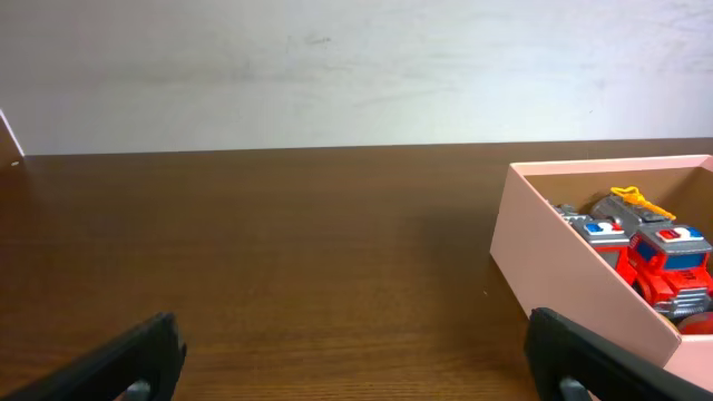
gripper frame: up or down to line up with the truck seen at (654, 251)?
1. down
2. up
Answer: 1
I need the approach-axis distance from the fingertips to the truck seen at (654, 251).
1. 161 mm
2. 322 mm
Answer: 1
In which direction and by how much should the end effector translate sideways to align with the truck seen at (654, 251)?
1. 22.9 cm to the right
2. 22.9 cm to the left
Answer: 1
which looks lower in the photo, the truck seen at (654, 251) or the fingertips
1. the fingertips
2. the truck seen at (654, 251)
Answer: 1
